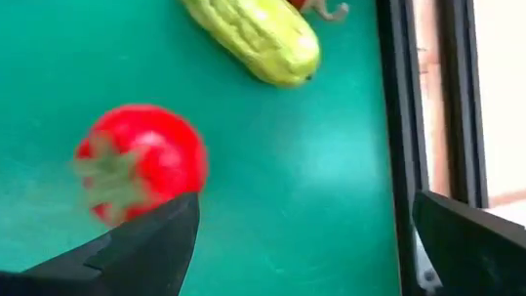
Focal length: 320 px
Question: Counting sideways only, which of the red tomato near 141,162 or the bumpy green veggie near 244,18 sits farther from the left side of the frame? Answer in JSON.
Answer: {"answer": "the bumpy green veggie"}

Question: In a horizontally mirrored copy of this shot, the red tomato near 141,162 sits on which side of the bumpy green veggie near 244,18, right or left? Answer in JSON.
Answer: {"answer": "right"}

